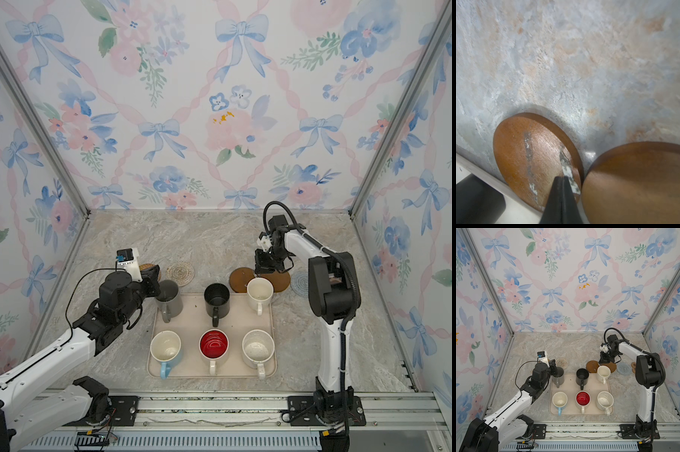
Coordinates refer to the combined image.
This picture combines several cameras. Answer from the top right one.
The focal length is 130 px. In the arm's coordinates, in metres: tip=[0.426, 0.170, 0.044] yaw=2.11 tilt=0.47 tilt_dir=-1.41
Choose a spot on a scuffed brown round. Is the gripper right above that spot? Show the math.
Scuffed brown round: at (530, 155)
Going straight down, the gripper lands at: (567, 169)
Error right in the picture ≈ -0.039 m
Error up in the picture ≈ 0.001 m
Picture right, in the arm's axes = (cos(yaw), sin(yaw)) = (cos(2.11), sin(2.11)) = (-0.513, 0.858)
Picture up, in the arm's axes = (-sin(yaw), cos(yaw)) = (-0.858, -0.513)
Move = error right * picture right + error up * picture up = -0.039 * (-0.513, 0.858) + 0.001 * (-0.858, -0.513) = (0.019, -0.034) m
Target = tip + move = (0.426, 0.170) + (0.019, -0.034) = (0.445, 0.136) m
Distance to move = sqrt(0.019^2 + (-0.034)^2) = 0.039 m
Lined up (within 0.02 m)? 0.039 >= 0.02, so no
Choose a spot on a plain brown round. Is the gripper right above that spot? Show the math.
Plain brown round: at (663, 184)
Going straight down, the gripper lands at: (567, 169)
Error right in the picture ≈ 0.065 m
Error up in the picture ≈ 0.011 m (measured in the arm's xy plane; from this camera angle, the point appears below the landing spot)
Picture right, in the arm's axes = (cos(yaw), sin(yaw)) = (cos(2.11), sin(2.11)) = (-0.513, 0.858)
Picture up, in the arm's axes = (-sin(yaw), cos(yaw)) = (-0.858, -0.513)
Move = error right * picture right + error up * picture up = 0.065 * (-0.513, 0.858) + 0.011 * (-0.858, -0.513) = (-0.043, 0.050) m
Target = tip + move = (0.426, 0.170) + (-0.043, 0.050) = (0.383, 0.220) m
Distance to move = sqrt((-0.043)^2 + 0.050^2) = 0.066 m
Lined up (within 0.02 m)? 0.066 >= 0.02, so no
